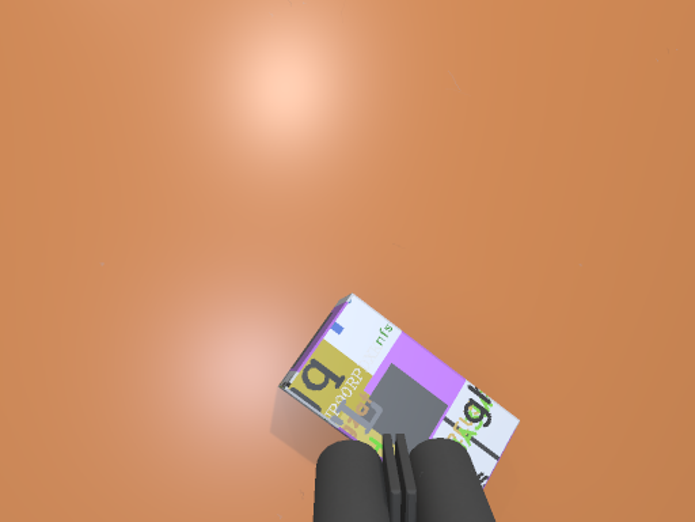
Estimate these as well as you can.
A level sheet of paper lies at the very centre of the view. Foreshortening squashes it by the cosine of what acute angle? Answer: 18°
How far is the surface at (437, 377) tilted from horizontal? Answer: 0°
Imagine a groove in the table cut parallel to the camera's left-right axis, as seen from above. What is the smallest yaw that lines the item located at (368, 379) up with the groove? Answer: 35°
